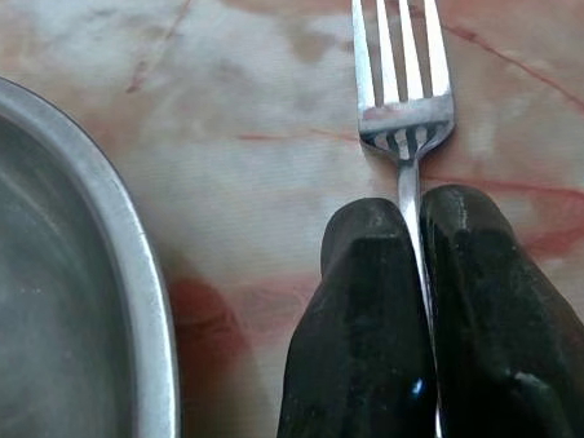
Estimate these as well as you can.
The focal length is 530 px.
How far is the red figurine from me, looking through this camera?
This image doesn't seem to have a red figurine in it.
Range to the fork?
It's about 12.9 cm away.
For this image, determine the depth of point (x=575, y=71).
Approximately 12.8 cm.
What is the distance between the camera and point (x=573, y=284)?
Somewhere near 9.8 cm.
